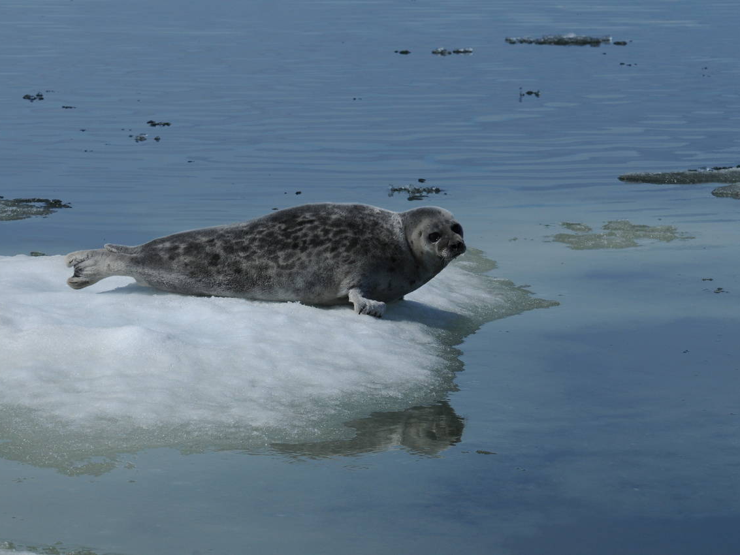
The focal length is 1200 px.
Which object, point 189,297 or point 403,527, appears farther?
point 189,297

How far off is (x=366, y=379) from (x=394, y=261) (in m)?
1.63

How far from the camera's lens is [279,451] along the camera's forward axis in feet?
17.3

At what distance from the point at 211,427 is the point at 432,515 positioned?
1.31m

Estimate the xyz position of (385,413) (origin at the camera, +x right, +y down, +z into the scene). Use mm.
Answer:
(74, 667, 5902)

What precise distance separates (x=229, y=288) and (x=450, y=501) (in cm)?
331

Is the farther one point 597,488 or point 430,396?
point 430,396

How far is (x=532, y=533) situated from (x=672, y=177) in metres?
10.7

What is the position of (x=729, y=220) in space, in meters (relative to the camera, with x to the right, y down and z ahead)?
(3.54, -0.56, 11.80)

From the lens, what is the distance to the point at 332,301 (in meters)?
7.78

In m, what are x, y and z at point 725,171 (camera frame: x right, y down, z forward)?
(4.42, -1.32, 14.90)

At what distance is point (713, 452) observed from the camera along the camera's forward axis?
5.45 m

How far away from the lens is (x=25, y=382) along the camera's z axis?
596 cm

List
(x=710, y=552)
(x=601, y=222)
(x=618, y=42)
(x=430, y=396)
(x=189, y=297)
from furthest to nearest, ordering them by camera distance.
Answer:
1. (x=618, y=42)
2. (x=601, y=222)
3. (x=189, y=297)
4. (x=430, y=396)
5. (x=710, y=552)

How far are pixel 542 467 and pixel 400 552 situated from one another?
1.09 metres

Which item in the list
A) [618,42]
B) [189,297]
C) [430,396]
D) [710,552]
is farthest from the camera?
[618,42]

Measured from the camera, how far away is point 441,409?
601 centimetres

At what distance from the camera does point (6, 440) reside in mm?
5302

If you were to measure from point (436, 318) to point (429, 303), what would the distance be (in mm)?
338

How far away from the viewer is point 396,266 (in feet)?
25.7

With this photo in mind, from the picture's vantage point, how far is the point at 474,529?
4526mm

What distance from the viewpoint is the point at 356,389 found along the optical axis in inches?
243

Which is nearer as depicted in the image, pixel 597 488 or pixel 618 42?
pixel 597 488
